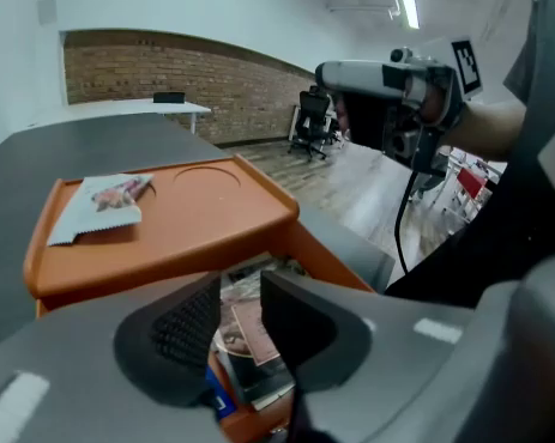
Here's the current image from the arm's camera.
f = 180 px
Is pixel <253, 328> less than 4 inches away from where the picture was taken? no
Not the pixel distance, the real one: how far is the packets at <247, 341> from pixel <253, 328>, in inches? 0.5 inches
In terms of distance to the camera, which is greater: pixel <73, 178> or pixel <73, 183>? pixel <73, 178>
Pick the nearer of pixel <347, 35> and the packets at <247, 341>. the packets at <247, 341>
